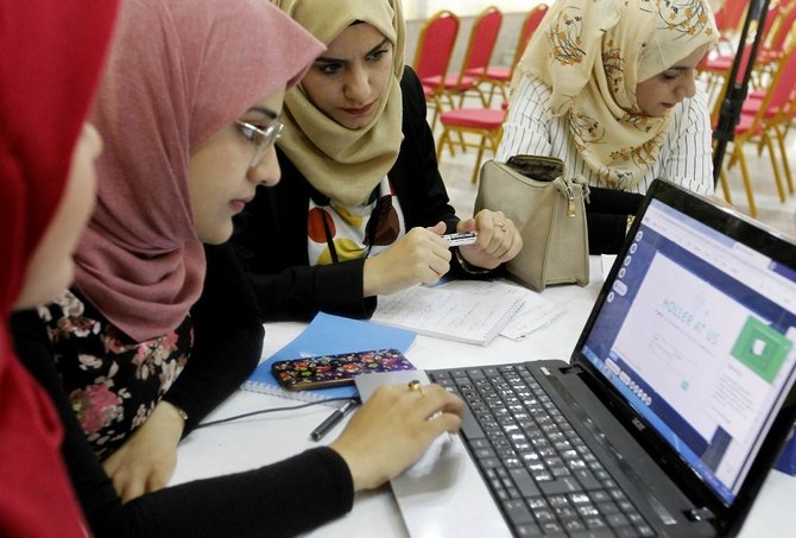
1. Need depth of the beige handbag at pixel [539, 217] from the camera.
141 cm
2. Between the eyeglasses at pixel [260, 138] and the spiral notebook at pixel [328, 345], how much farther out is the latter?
21 cm
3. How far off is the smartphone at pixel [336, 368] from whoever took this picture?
114 cm
